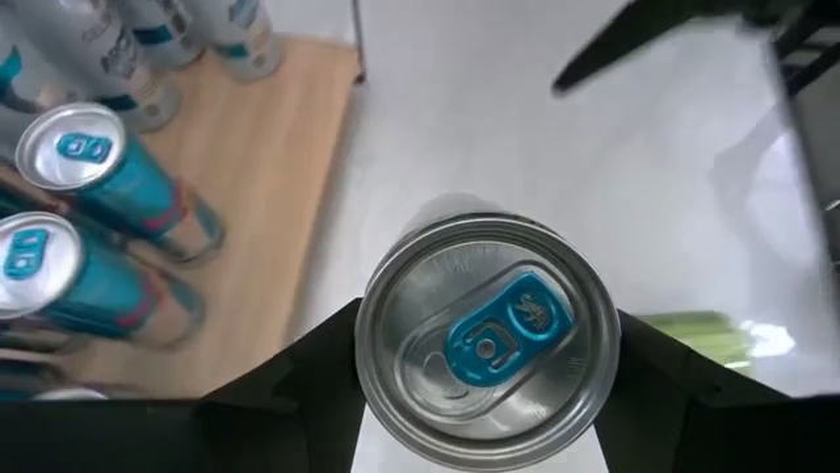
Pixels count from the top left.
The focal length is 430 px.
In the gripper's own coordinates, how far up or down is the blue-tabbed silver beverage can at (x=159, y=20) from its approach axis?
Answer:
10.8 centimeters up.
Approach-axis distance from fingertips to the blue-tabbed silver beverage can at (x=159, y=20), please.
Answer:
29.0 centimeters.
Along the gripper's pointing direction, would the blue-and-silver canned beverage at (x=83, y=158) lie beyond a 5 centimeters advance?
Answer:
Yes.
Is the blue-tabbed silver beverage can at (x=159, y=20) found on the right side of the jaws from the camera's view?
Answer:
No.
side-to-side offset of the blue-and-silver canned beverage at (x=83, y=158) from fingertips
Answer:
18.2 centimeters left.
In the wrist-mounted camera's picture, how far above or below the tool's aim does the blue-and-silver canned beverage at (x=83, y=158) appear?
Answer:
2.2 centimeters up.
